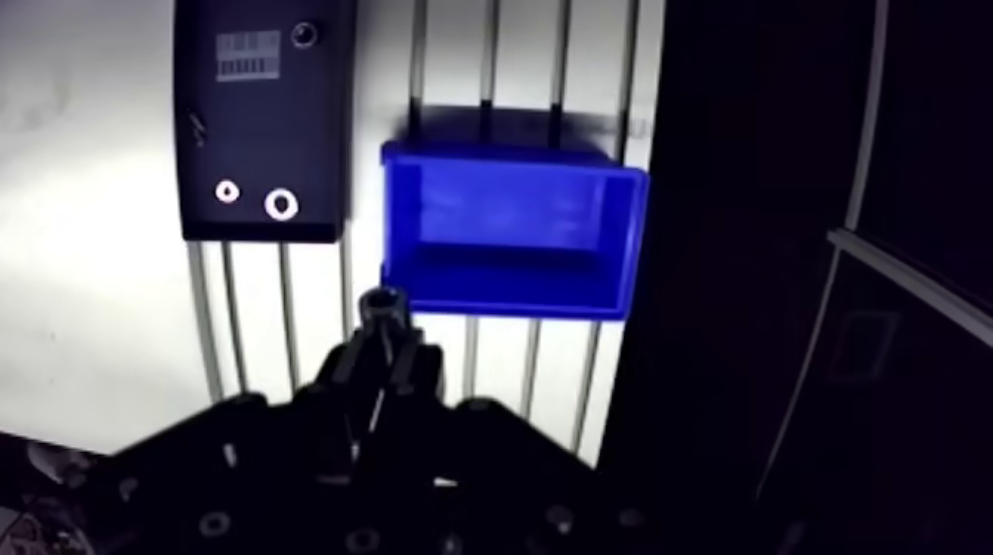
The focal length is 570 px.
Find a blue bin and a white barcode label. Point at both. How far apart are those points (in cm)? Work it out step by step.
Blue bin: pixel (514, 220), depth ~ 41.8 cm
White barcode label: pixel (246, 49), depth ~ 35.1 cm
Offset across the image ~ 22.8 cm
Depth offset = 41.8 - 35.1 = 6.7 cm
Straight-line distance = sqrt(offset across the image**2 + depth offset**2) = sqrt(22.8**2 + 6.7**2) = 23.8 cm
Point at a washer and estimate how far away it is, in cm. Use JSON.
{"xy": [281, 194], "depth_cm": 39.2}
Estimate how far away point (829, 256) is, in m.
1.479
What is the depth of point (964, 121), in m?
1.034
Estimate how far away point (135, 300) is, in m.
0.415
